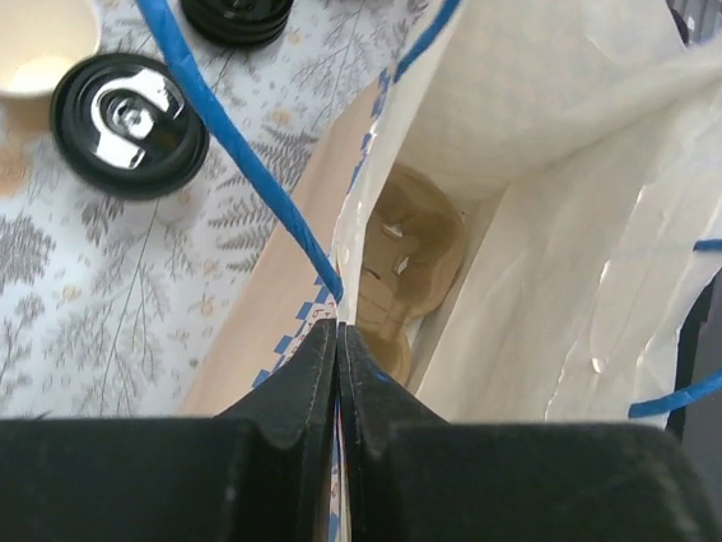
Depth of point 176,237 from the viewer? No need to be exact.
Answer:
38 centimetres
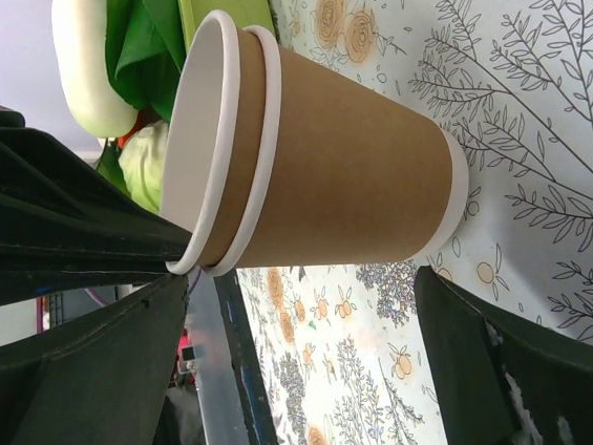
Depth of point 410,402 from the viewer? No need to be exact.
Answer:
22 centimetres
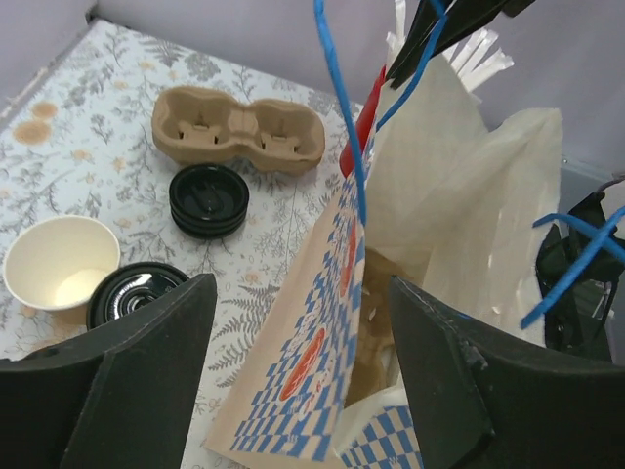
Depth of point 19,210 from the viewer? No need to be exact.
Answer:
42 centimetres
